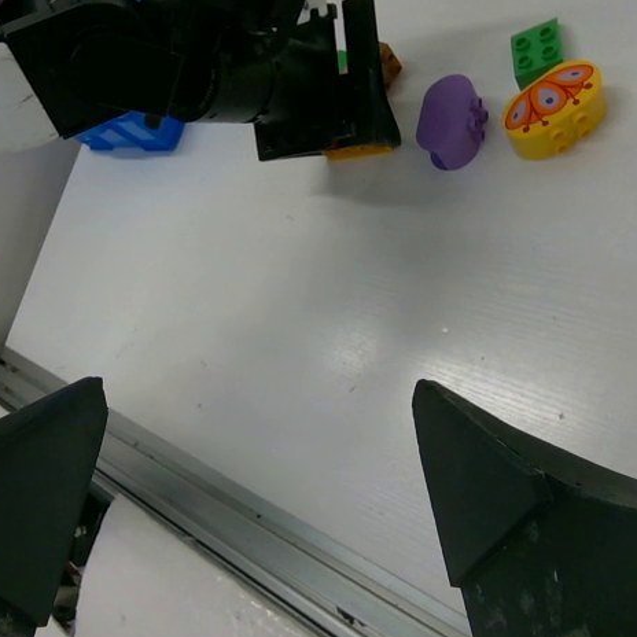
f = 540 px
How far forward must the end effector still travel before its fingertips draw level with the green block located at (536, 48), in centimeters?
31.7 cm
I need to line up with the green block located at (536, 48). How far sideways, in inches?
7.4 in to the right
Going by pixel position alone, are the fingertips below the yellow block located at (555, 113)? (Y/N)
Y
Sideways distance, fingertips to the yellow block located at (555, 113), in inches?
7.3 in to the right
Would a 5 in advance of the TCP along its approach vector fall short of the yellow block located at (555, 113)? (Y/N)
Y
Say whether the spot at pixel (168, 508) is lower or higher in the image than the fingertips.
lower
